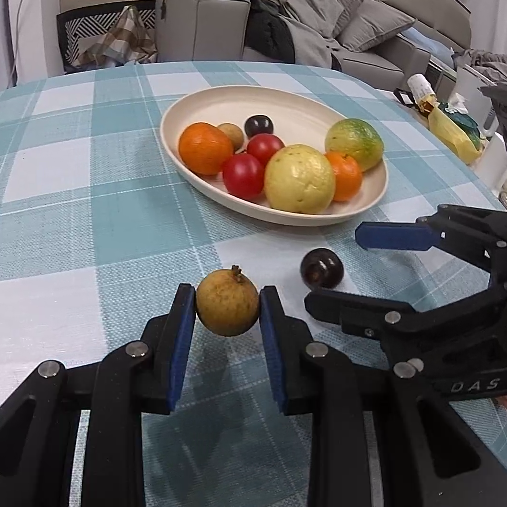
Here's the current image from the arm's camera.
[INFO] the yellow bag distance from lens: 52.9 centimeters
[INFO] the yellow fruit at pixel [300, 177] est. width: 4.4 centimeters
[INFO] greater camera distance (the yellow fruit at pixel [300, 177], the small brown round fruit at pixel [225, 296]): the yellow fruit
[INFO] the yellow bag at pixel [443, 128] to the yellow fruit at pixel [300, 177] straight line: 61.9 centimeters
